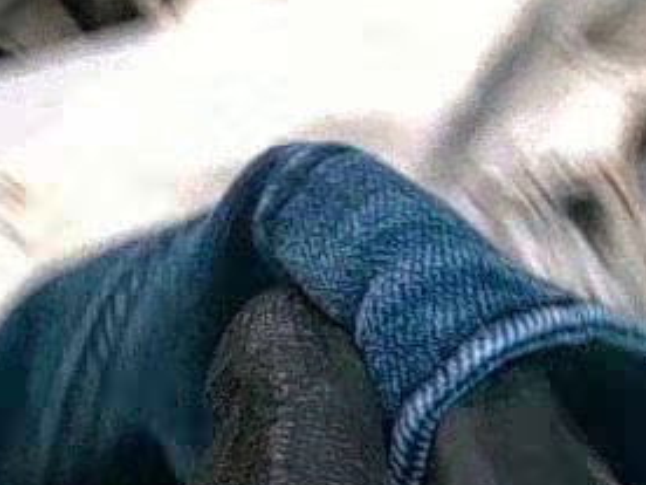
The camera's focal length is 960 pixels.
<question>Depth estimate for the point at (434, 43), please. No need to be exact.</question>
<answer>14 inches</answer>
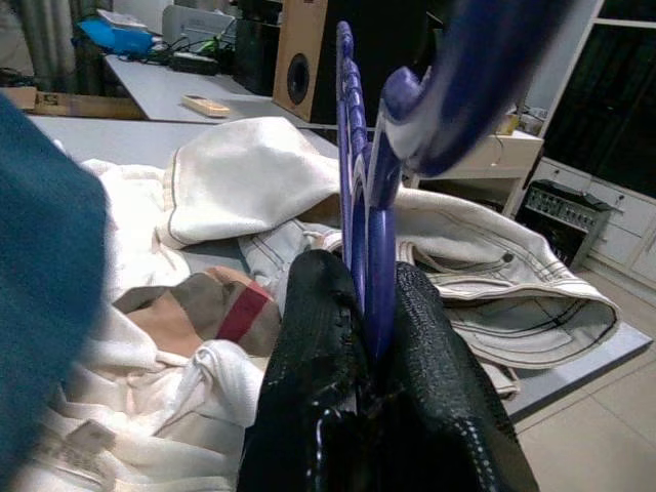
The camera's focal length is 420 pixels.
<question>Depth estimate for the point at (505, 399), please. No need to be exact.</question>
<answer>11 inches</answer>
